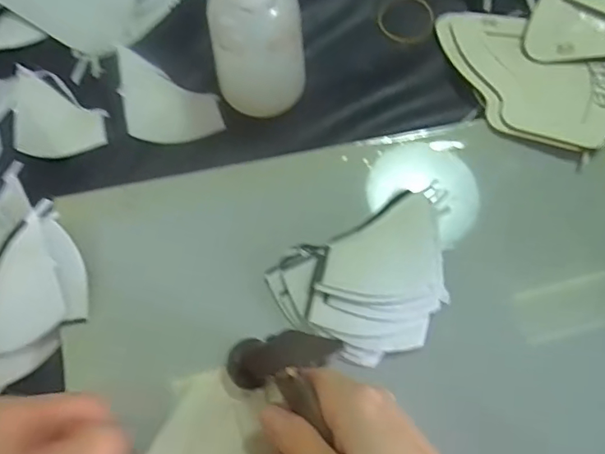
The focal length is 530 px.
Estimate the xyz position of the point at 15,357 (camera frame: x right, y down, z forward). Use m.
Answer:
(-0.184, 0.083, 0.342)

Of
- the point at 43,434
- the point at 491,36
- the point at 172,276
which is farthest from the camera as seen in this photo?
the point at 491,36

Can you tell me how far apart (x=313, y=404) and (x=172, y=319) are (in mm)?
129

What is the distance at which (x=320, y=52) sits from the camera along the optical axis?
16.78 inches

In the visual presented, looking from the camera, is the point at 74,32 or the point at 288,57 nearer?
the point at 288,57

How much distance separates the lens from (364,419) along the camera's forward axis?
0.272 m

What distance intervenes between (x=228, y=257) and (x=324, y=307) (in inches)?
3.39

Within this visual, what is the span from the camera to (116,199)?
1.207 ft

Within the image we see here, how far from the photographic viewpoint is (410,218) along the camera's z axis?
35.5cm

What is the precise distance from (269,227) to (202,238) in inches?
1.88

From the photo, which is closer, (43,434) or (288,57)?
(43,434)

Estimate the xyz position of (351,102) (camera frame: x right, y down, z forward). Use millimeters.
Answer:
(38, -97, 417)

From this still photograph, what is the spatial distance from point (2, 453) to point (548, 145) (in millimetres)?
375

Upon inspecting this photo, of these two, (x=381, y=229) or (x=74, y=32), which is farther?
(x=74, y=32)

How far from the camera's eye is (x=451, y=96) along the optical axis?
0.408m

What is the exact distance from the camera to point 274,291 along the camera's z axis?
348mm

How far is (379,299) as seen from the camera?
0.329m

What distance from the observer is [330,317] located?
1.087 ft

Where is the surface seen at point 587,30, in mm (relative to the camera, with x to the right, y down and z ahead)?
(213, -147, 397)

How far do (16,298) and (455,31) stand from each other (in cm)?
37.0

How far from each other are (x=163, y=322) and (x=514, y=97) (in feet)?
0.978

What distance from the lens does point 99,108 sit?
404 millimetres

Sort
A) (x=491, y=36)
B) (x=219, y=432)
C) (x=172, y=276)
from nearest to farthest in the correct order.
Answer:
(x=219, y=432) < (x=172, y=276) < (x=491, y=36)
